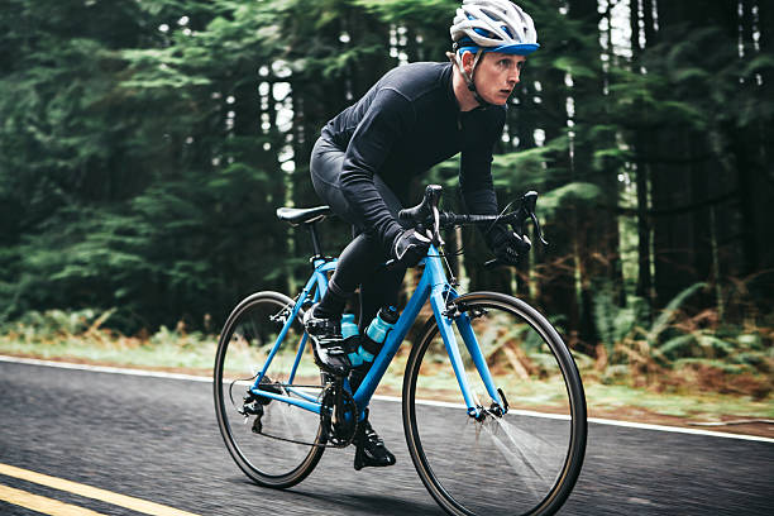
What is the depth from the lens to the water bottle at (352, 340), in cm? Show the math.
Edge pixels: (346, 313), (358, 366)
Physical size parallel to the image plane ≈ 25.4 cm
Apparent size = √((358 − 346)² + (366 − 313)²) = 54 px
Focal length ≈ 800 px
Depth = focal length × physical size ÷ apparent size = 800 × 25.4 ÷ 54 = 376.3 cm
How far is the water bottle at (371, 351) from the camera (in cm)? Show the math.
Edge pixels: (395, 307), (350, 385)
Physical size parallel to the image plane ≈ 41.4 cm
Apparent size = √((395 − 350)² + (385 − 307)²) = 90 px
Depth = focal length × physical size ÷ apparent size = 800 × 41.4 ÷ 90 = 368.0 cm
